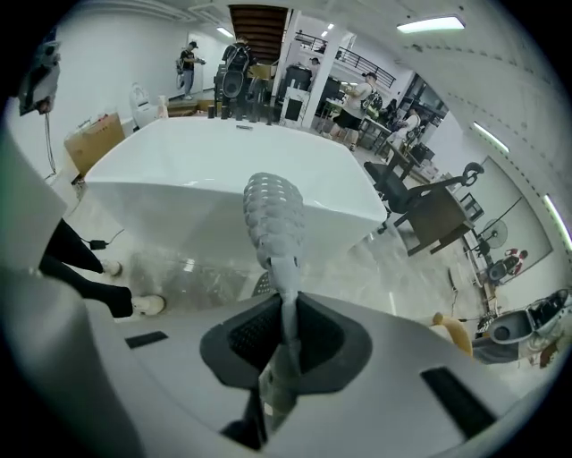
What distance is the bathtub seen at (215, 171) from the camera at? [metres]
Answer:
0.767 metres
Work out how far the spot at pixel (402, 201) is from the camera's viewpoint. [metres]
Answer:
0.920 metres
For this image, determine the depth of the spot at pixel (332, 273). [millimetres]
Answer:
899 millimetres
